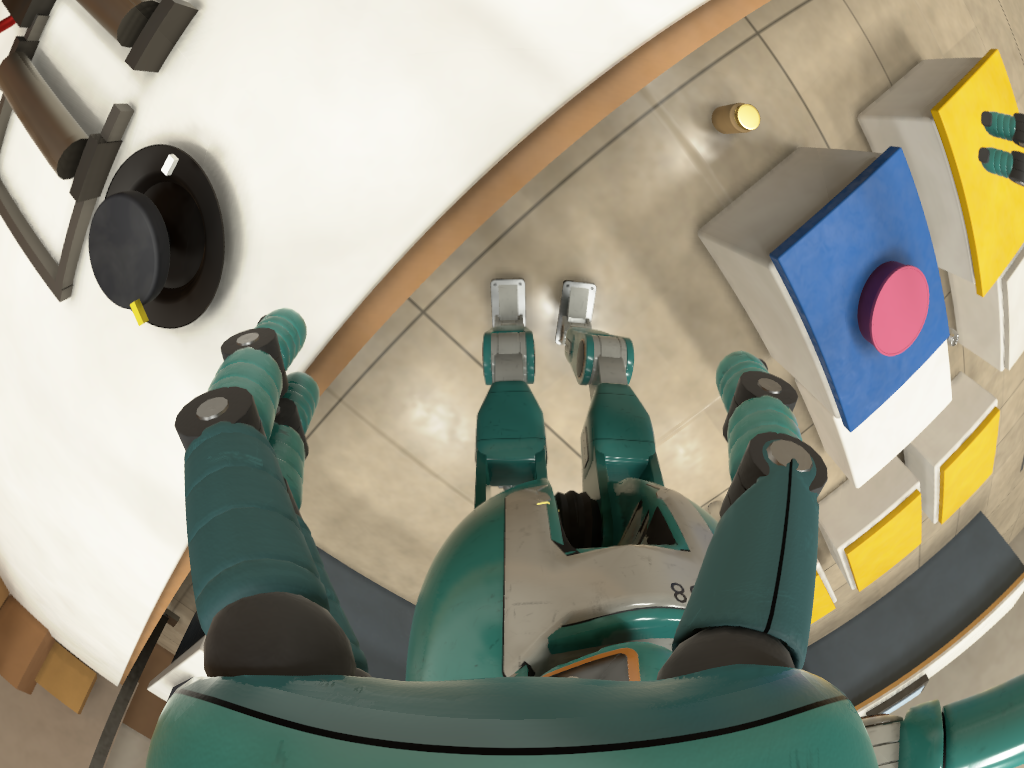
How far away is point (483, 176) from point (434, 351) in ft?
3.288

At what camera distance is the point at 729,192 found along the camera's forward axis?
41.51 inches

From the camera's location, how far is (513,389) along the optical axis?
2.392 ft

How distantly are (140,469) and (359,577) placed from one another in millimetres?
1642

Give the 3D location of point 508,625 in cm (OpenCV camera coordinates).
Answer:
(-0.3, 17.5, 27.7)

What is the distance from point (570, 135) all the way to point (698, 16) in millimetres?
173

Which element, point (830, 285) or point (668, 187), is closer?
point (830, 285)

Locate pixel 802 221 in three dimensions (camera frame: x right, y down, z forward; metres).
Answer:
(0.642, -0.359, 0.745)

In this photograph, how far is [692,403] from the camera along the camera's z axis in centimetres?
140.0

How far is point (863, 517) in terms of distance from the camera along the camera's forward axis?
142.3 centimetres

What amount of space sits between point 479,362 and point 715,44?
3.995 feet

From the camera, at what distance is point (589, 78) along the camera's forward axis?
0.259 metres

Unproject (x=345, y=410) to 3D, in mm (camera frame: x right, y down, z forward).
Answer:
(-581, 92, 1412)

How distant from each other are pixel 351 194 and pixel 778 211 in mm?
986

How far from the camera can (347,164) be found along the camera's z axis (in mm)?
286

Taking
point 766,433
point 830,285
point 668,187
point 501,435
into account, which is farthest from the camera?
point 668,187

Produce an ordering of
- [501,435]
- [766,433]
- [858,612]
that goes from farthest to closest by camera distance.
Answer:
1. [858,612]
2. [501,435]
3. [766,433]

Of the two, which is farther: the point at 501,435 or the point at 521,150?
the point at 501,435

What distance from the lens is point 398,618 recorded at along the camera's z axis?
185.6cm

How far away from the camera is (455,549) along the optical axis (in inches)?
15.31

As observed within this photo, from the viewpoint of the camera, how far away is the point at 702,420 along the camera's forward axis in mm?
1435

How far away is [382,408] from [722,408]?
1.199m

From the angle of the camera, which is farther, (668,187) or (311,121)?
(668,187)
